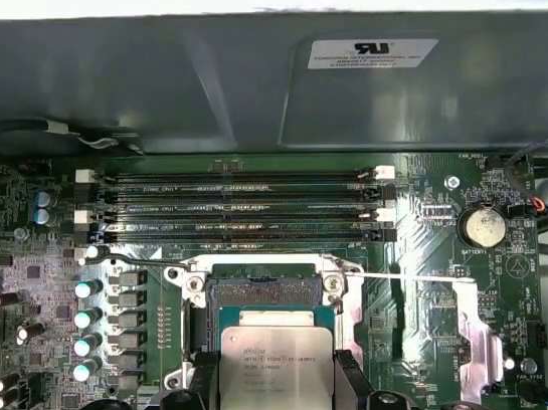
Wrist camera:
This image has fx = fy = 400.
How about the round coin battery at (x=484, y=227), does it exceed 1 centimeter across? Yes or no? Yes.
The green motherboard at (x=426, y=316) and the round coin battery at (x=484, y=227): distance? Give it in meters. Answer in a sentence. A string stretched from the green motherboard at (x=426, y=316) to the round coin battery at (x=484, y=227) would measure 0.05 meters.
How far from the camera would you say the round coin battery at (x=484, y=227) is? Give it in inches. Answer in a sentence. The round coin battery at (x=484, y=227) appears at a camera distance of 8 inches.
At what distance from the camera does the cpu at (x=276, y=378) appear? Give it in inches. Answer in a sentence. Looking through the camera, the cpu at (x=276, y=378) is about 6 inches away.
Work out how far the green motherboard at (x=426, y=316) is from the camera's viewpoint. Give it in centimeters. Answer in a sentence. Relative to the camera, the green motherboard at (x=426, y=316) sits at a depth of 20 centimeters.
